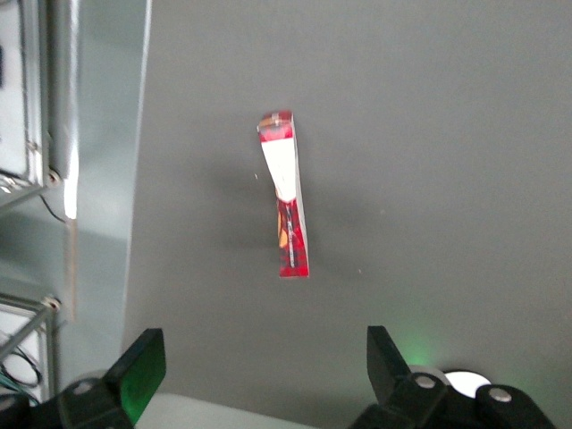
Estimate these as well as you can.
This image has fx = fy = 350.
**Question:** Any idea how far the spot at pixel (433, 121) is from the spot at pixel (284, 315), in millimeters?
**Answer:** Approx. 409 mm

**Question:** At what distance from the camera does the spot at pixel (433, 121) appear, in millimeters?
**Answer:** Approx. 487 mm

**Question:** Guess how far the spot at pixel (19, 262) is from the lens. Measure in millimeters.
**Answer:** Approx. 1588 mm

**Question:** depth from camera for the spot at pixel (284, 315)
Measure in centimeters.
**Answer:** Approx. 64.1 cm

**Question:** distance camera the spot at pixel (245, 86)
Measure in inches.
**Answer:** Approx. 19.0 in

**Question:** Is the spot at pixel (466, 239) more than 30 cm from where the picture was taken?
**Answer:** Yes

